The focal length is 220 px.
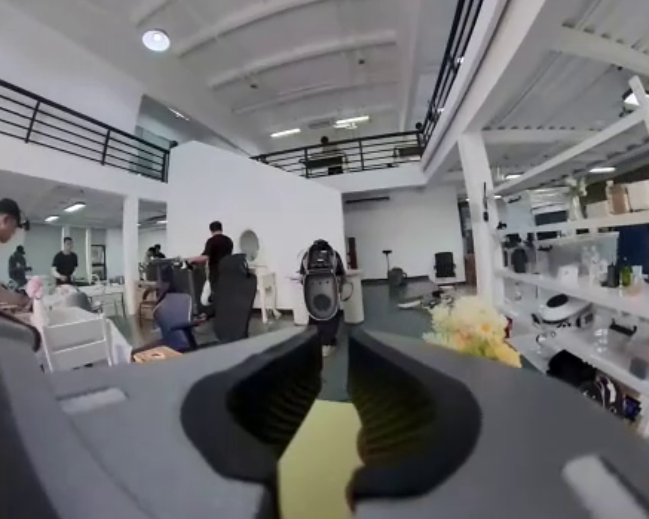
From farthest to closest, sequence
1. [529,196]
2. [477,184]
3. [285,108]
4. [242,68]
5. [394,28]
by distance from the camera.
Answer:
[285,108], [242,68], [394,28], [477,184], [529,196]

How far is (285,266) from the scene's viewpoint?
3751 mm

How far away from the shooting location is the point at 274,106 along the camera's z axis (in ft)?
20.551

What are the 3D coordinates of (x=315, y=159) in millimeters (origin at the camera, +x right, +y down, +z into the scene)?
(-239, -2531, 5292)

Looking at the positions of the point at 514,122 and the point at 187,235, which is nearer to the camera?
the point at 514,122

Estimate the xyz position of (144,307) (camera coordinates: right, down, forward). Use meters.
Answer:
(-3.053, 0.928, 3.311)

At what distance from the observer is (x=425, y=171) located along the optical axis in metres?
4.343

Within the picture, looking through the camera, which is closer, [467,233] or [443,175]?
[443,175]

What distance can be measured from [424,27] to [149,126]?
794.3cm

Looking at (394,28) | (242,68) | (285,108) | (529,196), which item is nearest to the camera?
(529,196)

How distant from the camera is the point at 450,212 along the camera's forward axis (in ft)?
17.621

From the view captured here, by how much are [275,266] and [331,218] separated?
49.30 inches

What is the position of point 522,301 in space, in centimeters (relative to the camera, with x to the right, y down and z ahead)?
(218.9, 56.2, 203.9)

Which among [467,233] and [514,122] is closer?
[514,122]

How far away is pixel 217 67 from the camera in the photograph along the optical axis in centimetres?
450.7

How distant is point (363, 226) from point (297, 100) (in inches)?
182.46

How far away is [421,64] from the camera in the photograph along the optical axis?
3.528 meters

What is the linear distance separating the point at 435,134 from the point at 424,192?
2.813 metres

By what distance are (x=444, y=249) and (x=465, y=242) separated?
2.276 ft

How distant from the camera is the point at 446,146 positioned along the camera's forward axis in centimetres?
274.4

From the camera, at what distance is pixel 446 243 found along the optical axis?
5.498m

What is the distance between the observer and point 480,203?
217.7 centimetres

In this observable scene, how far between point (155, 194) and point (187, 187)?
2.889 feet
